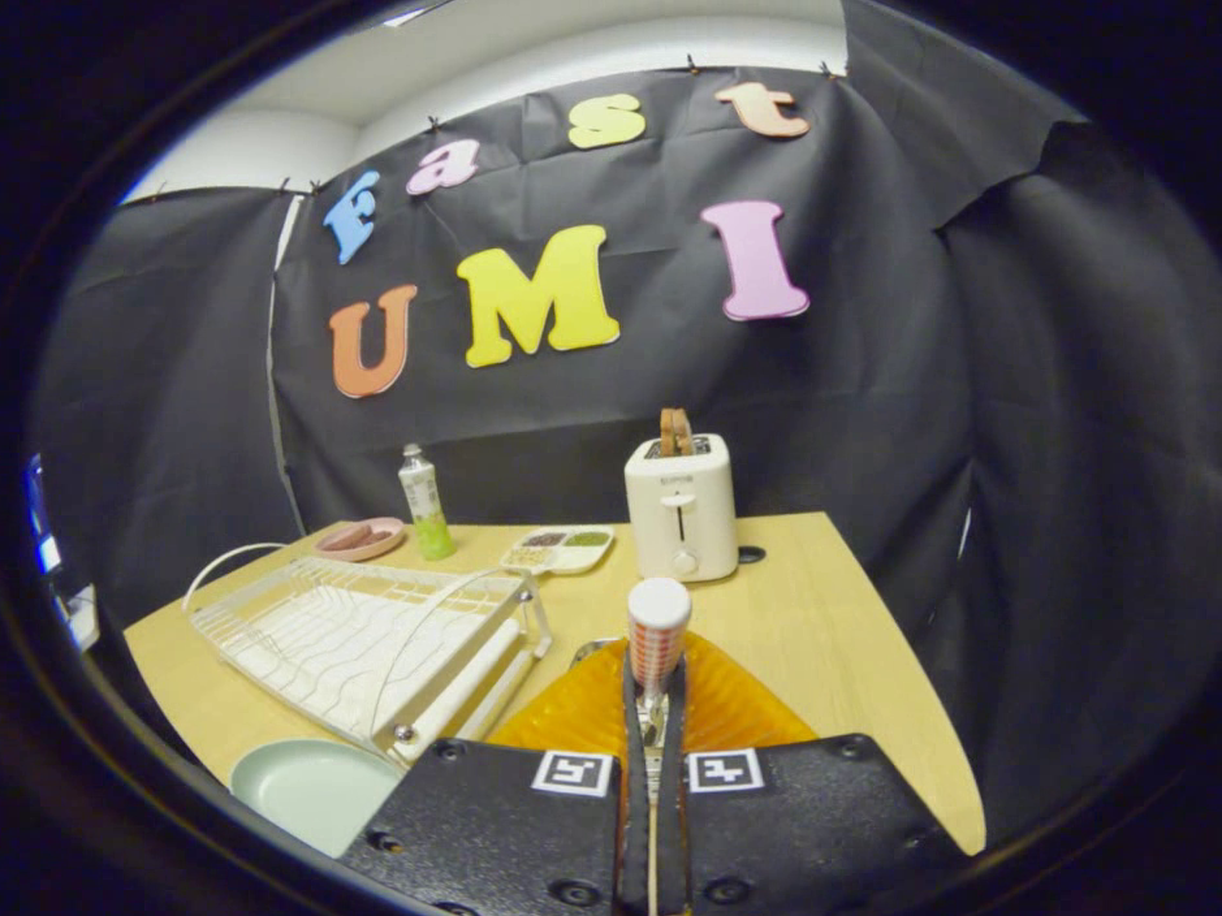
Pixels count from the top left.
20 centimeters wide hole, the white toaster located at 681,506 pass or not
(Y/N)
Y.
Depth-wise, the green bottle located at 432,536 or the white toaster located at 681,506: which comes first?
The white toaster.
